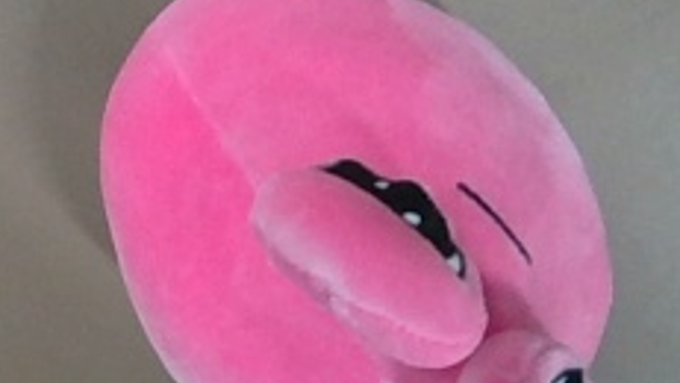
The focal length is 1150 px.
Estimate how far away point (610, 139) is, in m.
0.435
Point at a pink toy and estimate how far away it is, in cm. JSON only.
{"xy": [354, 210], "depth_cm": 26.9}
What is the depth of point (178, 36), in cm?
36.8
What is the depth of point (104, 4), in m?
0.432
